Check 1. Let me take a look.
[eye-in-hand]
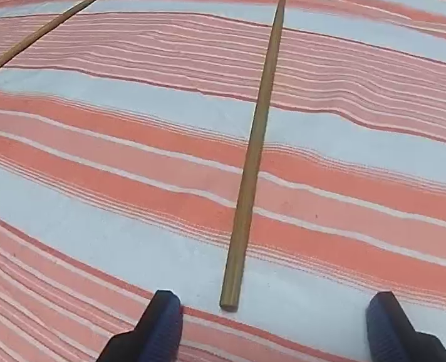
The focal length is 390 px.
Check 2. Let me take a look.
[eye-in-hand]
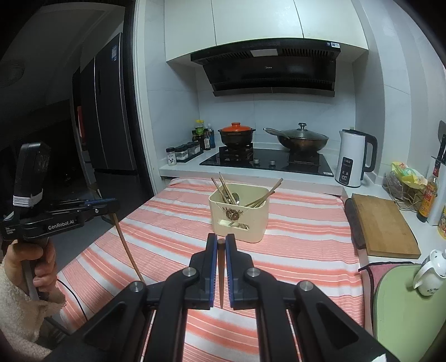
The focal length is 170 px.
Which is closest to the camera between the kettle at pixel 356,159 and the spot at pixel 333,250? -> The spot at pixel 333,250 sits closer.
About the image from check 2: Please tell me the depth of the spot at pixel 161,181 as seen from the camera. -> About 42.2 inches from the camera.
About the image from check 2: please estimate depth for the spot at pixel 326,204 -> Depth: 23.6 inches.
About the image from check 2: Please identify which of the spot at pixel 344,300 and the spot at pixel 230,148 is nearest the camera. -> Going with the spot at pixel 344,300.
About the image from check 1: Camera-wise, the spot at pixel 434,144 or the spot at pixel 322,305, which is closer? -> That would be the spot at pixel 322,305.
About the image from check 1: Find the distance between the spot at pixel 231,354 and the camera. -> That's 4.4 inches.
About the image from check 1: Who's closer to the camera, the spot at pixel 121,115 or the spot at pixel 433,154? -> The spot at pixel 433,154, it seems.
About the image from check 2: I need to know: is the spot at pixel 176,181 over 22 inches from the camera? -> Yep
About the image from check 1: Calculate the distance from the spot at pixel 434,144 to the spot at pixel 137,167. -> roughly 5.4 inches
